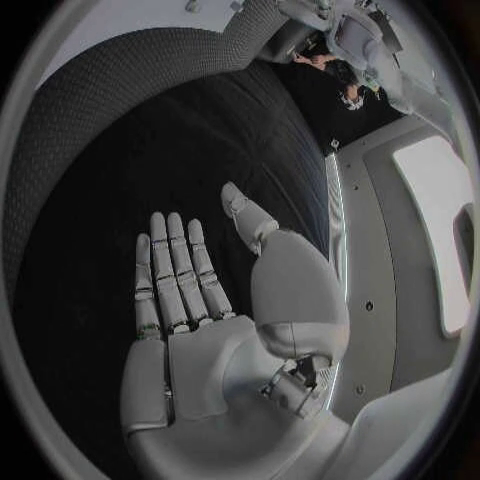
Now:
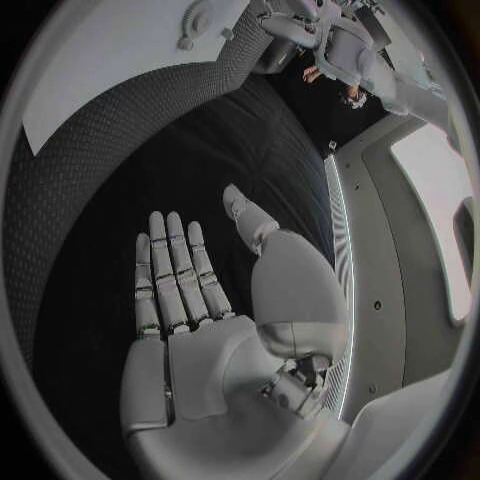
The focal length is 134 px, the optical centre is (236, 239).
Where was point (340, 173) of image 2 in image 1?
[340, 172]
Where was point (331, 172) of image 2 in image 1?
[331, 170]
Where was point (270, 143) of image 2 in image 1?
[272, 132]
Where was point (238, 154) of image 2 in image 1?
[239, 137]
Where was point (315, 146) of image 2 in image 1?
[317, 142]
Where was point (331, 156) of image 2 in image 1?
[332, 154]
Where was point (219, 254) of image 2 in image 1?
[213, 234]
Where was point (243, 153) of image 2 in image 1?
[244, 137]
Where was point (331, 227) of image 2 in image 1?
[328, 224]
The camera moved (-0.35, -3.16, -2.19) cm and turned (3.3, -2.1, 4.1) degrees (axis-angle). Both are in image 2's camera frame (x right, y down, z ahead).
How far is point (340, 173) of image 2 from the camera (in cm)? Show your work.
In image 1: (340, 172)
Lens distortion: too large to triangulate
Depth by eye ≈ 175.9 cm
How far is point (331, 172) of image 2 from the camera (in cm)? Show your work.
In image 1: (331, 170)
Lens distortion: too large to triangulate
Depth by eye ≈ 195.9 cm
